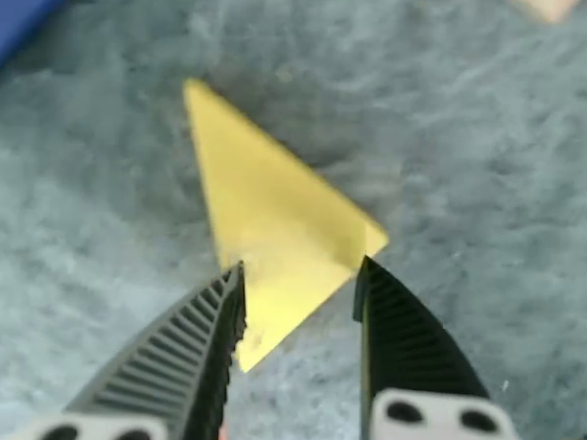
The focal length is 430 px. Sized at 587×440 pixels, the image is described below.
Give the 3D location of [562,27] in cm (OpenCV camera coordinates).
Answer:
(7.1, -5.1, 11.5)

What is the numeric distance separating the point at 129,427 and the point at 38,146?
0.273 ft

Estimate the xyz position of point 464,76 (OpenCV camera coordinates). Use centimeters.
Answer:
(4.6, -3.9, 11.9)

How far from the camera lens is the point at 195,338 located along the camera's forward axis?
95mm

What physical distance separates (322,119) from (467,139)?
1.69 inches

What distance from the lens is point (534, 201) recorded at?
0.138 m

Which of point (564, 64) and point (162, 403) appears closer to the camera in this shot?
point (162, 403)

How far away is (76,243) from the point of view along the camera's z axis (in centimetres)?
13.1

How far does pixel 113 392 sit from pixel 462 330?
0.125m

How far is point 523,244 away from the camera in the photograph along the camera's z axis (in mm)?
145

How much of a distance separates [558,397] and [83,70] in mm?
210

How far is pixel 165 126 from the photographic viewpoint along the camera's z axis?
0.118m

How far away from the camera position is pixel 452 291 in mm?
152

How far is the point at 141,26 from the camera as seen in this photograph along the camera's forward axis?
106mm

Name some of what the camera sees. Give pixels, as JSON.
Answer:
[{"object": "yellow triangle", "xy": [270, 222]}]

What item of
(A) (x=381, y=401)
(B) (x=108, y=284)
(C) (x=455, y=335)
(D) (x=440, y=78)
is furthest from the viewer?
(C) (x=455, y=335)

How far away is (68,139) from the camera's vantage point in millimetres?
117

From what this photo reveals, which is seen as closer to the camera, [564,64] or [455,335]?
[564,64]
